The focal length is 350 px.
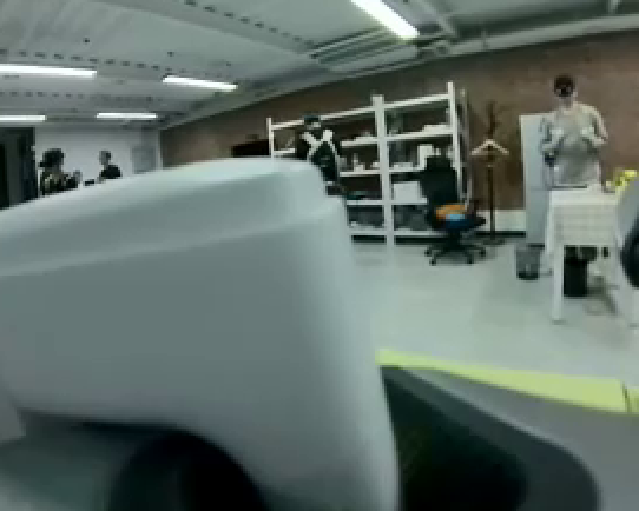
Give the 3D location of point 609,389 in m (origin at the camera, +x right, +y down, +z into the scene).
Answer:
(0.434, 0.223, 0.444)

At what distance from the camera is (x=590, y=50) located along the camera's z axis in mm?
3046

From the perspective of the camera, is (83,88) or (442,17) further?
(83,88)

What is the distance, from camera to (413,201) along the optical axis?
14.250 feet

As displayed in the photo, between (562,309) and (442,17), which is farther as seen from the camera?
(442,17)

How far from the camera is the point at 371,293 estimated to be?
3167 mm

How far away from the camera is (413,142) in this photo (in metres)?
4.49

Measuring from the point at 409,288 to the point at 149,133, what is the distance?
15.275ft

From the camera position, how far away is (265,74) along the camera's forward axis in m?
4.83

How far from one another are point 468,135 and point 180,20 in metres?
3.57

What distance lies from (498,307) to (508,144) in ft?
8.05

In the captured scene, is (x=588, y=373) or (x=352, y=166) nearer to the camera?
(x=588, y=373)

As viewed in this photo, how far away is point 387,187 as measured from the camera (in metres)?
4.46

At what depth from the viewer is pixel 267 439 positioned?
72 millimetres

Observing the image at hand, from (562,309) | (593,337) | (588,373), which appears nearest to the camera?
(588,373)

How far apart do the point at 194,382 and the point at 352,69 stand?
5.27 metres

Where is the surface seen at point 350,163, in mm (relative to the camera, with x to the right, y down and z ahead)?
(436, -1303, 4890)

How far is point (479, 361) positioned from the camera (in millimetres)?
1922

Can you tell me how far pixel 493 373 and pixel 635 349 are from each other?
1.84m

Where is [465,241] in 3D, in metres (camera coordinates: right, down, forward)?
(1.804, -0.142, 4.193)

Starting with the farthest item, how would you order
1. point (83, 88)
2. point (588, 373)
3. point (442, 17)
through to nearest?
point (83, 88)
point (442, 17)
point (588, 373)

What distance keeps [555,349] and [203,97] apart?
5.30 m

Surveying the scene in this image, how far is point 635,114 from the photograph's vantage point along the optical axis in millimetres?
2992
